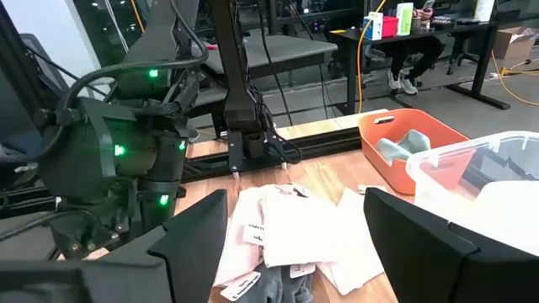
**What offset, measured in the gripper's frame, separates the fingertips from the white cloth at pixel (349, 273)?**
right 3.4 in / down 8.8 in / forward 7.3 in

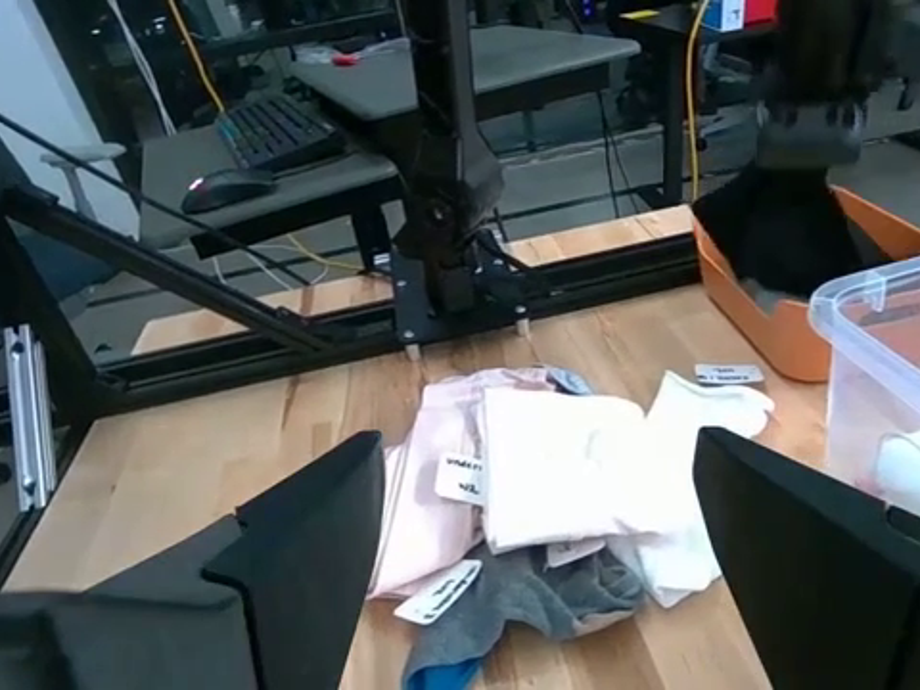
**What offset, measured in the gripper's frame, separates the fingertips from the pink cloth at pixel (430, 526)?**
left 1.9 in / down 7.3 in / forward 8.9 in

